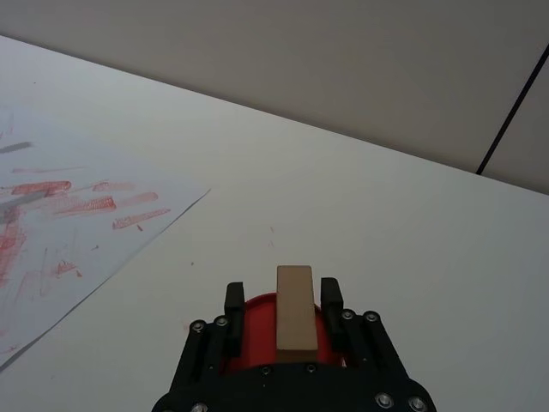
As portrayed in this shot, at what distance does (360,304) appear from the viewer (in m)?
0.216

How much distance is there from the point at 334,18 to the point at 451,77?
12.8cm

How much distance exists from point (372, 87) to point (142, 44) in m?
0.299

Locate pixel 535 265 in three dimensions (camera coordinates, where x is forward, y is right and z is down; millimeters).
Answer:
(253, 197, 45)

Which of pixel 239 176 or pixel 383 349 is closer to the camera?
pixel 383 349

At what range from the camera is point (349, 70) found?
35.3cm

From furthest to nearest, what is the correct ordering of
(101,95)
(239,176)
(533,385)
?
(101,95)
(239,176)
(533,385)

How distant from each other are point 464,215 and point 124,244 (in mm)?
274

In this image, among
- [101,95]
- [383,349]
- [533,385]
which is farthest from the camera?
[101,95]

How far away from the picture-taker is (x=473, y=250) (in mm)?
260

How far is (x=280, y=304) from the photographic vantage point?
0.483 ft

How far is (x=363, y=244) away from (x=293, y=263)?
0.058m

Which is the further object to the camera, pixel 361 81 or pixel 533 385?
pixel 361 81

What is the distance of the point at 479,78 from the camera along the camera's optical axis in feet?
1.020

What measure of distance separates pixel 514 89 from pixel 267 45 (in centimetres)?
24.8

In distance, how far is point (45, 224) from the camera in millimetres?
244

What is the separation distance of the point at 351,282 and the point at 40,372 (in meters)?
0.182

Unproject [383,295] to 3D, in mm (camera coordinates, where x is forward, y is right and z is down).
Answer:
(222, 70, 59)

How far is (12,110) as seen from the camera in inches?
14.09

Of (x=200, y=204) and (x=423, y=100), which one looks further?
(x=423, y=100)

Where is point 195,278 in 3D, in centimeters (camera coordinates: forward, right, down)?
(22.0, -5.3, 4.7)

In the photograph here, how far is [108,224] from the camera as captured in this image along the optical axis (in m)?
0.249

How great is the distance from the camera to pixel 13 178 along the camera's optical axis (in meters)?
0.277
